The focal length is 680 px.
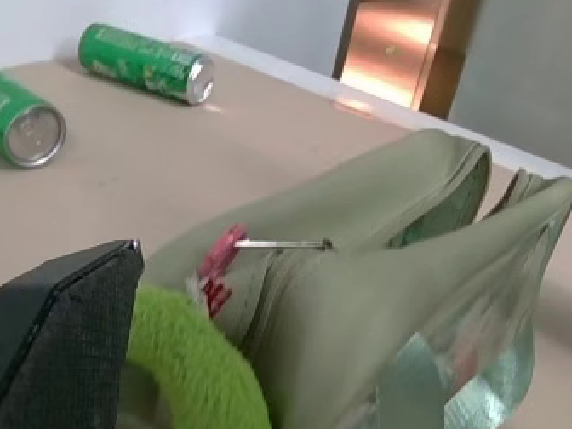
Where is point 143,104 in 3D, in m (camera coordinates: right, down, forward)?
(-0.143, -0.111, 0.689)

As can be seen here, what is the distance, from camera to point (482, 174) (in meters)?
0.28

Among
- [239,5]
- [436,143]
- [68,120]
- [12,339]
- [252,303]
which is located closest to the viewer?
[12,339]

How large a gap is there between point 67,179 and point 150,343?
40.0cm

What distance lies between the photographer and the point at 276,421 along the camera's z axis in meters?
0.17

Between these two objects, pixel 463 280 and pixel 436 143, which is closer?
pixel 463 280

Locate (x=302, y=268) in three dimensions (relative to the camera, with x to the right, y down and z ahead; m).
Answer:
(0.005, 0.015, 0.183)

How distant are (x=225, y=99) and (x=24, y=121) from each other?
0.28m

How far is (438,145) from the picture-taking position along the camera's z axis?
267 mm

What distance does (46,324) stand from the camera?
72 millimetres

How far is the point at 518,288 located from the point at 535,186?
39 mm

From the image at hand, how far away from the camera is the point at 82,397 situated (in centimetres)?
7.9

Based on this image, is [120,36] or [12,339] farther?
[120,36]

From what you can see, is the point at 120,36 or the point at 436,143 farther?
the point at 120,36

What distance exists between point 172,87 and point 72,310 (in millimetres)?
637

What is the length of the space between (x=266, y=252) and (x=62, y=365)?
118 mm

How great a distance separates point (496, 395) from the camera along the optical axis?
0.27 metres

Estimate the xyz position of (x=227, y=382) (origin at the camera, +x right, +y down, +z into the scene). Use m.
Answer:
(-0.014, 0.039, 0.158)

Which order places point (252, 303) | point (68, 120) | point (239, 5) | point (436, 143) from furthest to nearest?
point (239, 5)
point (68, 120)
point (436, 143)
point (252, 303)

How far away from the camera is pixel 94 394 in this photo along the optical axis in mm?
83

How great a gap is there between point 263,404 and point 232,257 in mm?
43

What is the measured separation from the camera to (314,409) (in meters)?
0.16

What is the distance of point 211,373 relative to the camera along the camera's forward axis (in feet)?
0.52
